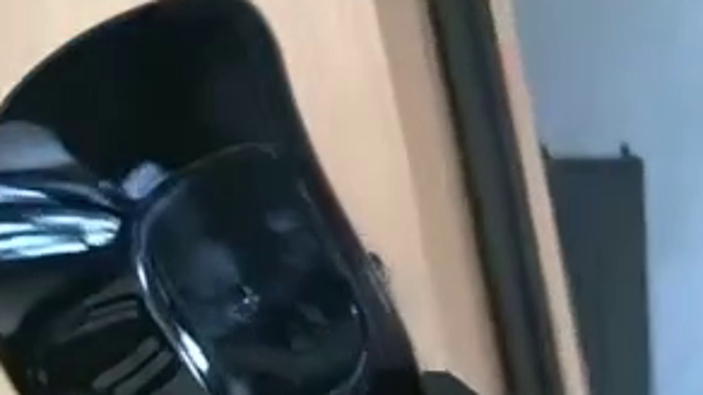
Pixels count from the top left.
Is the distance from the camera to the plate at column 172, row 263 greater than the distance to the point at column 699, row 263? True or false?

false

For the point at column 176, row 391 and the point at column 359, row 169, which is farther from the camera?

the point at column 359, row 169

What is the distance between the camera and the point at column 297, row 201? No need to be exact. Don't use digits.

ten centimetres

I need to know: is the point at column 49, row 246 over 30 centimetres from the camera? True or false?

false

